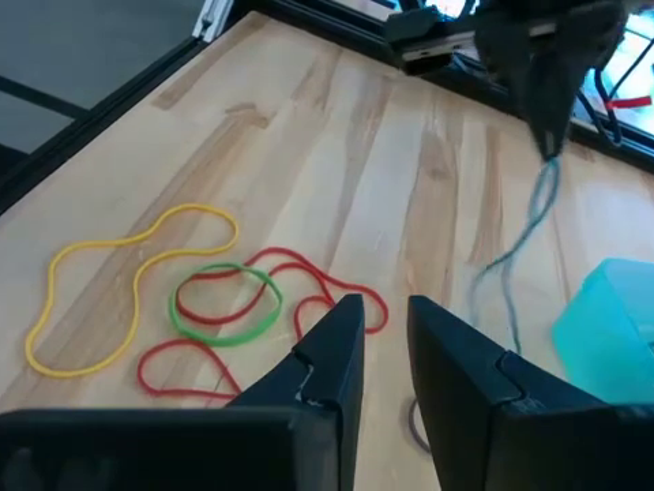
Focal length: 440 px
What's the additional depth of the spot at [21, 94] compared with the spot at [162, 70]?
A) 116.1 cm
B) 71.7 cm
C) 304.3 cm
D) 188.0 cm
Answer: A
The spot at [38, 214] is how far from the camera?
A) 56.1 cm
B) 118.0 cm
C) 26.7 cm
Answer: C
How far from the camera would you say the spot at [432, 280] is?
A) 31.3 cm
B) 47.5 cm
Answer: A
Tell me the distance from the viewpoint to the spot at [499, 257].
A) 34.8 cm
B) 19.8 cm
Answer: A
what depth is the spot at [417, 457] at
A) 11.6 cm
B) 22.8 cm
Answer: B
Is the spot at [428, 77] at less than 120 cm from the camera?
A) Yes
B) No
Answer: A
